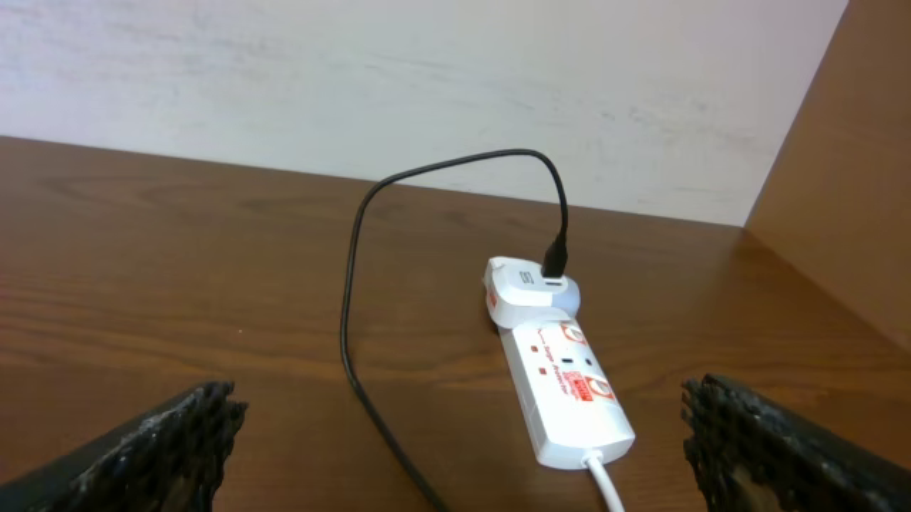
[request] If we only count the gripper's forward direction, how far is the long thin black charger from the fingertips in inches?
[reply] 9.8 in
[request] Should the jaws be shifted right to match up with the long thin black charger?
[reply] yes
